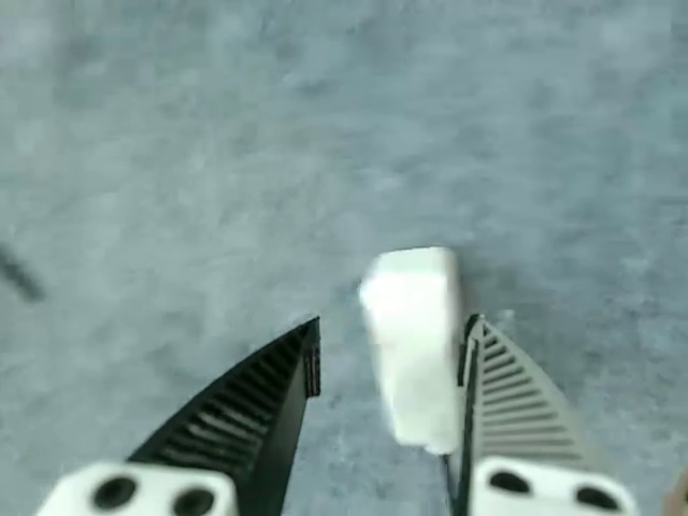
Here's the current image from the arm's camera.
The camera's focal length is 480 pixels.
Operator: Give the 3D distance separating the point at (x=642, y=260) and the point at (x=395, y=466). Measure in millimeters. Return JSON.
Robot: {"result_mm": 98}
Operator: what is distance of the point at (x=626, y=180) to the camera
Measure in millimeters. Return JSON.
Robot: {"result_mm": 122}
Operator: How much distance separates the camera from the point at (x=620, y=100)? Measure in millimeters. Return JSON.
Robot: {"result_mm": 117}
Operator: Estimate depth: the point at (x=395, y=466). Measure in millimeters. Return JSON.
Robot: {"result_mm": 162}
Operator: Let me check the distance from the point at (x=270, y=90) to the point at (x=55, y=375). Measure in millimeters. Return JSON.
Robot: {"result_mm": 141}
